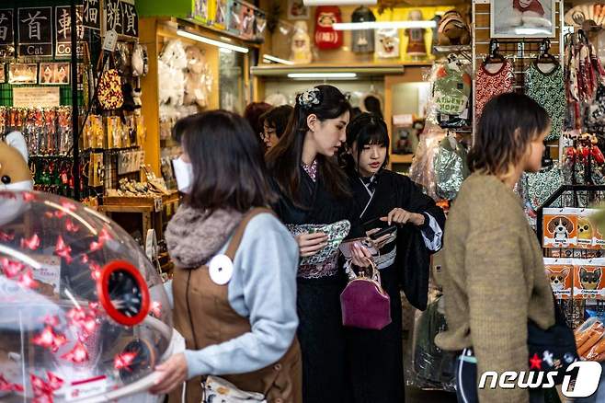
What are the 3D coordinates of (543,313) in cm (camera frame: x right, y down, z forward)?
(72, 33, 248)

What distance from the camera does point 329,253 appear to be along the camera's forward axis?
135 inches

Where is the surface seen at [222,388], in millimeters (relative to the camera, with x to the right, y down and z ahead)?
(-231, 537, 2387)

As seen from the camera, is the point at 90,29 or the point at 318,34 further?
the point at 318,34

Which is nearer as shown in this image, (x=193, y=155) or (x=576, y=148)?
(x=193, y=155)

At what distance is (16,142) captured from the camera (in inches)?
126

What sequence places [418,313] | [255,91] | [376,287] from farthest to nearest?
[255,91]
[418,313]
[376,287]

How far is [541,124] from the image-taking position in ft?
8.15

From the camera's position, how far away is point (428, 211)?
13.6 ft

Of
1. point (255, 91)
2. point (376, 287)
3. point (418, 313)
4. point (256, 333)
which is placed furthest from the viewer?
point (255, 91)

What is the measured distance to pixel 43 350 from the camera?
2.12 metres

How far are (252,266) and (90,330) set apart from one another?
45 centimetres

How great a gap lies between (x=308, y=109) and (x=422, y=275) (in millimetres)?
1143

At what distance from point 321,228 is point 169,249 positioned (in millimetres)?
1075

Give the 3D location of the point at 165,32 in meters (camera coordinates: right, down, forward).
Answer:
(-1.10, -1.34, 6.62)

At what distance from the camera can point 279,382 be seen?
2.38 meters

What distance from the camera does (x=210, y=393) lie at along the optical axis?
2.41 m

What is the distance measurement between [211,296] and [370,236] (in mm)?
1648

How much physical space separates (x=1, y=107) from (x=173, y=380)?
362cm

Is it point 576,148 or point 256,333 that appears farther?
point 576,148

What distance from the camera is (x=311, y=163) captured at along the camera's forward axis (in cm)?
355

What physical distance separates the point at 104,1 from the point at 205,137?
3.49 m

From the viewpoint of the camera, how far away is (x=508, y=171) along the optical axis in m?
2.47
